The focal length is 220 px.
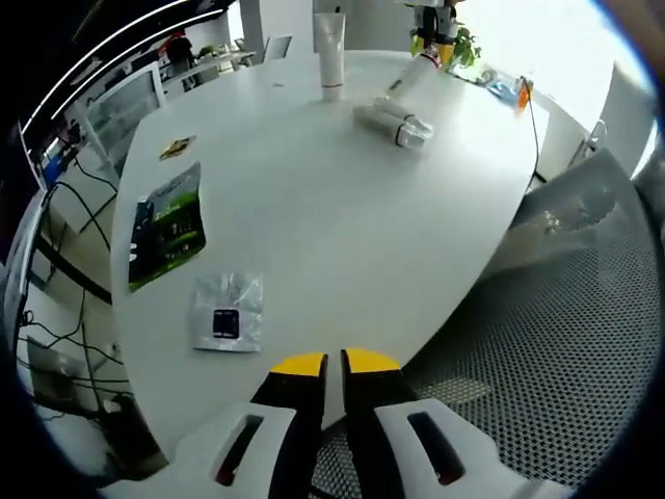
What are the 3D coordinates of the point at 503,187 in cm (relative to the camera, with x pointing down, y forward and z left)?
(-8.4, 22.9, -22.7)

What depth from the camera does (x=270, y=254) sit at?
17.7 cm

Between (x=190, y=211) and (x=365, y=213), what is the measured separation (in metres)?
0.19

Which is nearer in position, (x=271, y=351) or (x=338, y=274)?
(x=271, y=351)

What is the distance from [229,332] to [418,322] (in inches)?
5.47

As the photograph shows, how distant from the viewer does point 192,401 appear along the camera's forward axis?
11.0 centimetres

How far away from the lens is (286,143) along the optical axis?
10.47 inches

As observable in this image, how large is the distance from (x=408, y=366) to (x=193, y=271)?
191 millimetres

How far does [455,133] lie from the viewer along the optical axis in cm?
29.8

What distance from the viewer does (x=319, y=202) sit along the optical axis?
8.11 inches

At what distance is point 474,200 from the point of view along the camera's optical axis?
0.695 ft

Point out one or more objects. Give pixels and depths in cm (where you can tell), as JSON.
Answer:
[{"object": "silver sachet", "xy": [228, 312], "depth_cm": 14.9}, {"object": "green packet", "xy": [167, 224], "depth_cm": 19.3}, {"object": "grey mesh chair", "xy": [540, 342]}, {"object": "small yellow card", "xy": [174, 149], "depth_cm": 29.4}]

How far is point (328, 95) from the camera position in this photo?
340 mm

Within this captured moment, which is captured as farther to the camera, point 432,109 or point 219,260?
point 432,109

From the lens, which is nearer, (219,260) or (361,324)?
(361,324)

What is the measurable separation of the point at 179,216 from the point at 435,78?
862 mm

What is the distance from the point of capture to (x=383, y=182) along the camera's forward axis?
22.2cm

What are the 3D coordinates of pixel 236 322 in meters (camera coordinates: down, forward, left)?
(0.054, 0.145, 0.074)
